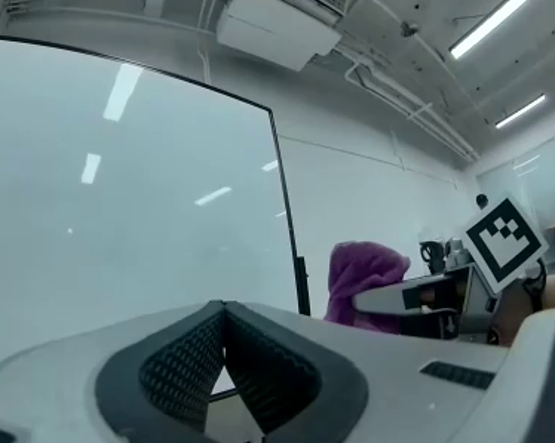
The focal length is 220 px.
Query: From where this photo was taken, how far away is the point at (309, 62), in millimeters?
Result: 2303 mm
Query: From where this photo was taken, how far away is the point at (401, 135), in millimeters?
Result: 3128 mm
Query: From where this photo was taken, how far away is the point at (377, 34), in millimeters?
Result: 2236 mm
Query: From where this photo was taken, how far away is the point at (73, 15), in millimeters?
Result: 825 mm
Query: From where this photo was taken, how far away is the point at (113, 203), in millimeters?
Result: 384 mm
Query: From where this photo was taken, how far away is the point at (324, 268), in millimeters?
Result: 1719 mm
